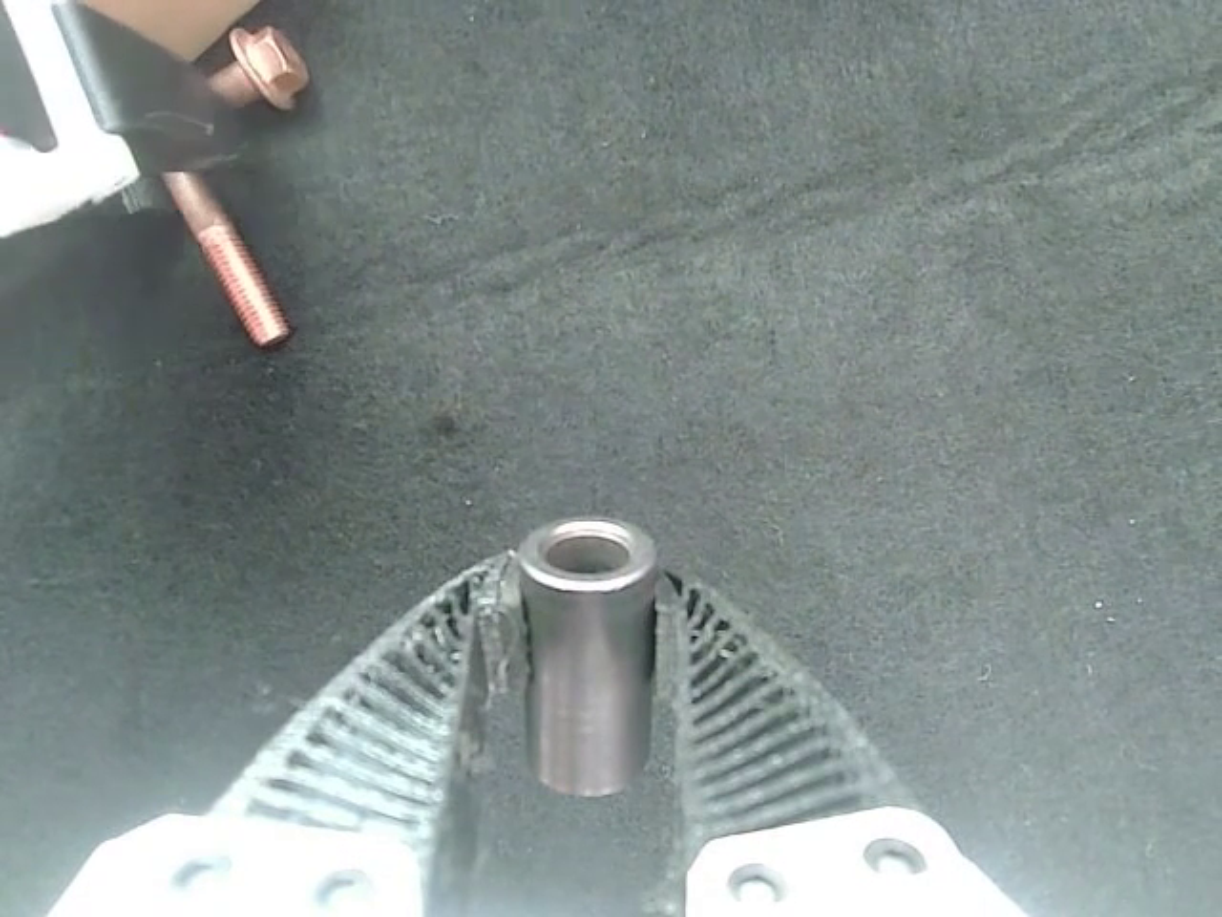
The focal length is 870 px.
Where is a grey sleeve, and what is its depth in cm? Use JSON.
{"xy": [583, 660], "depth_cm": 11.8}
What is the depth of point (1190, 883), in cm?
18.6
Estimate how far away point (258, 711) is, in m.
0.223
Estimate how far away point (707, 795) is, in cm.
8.6
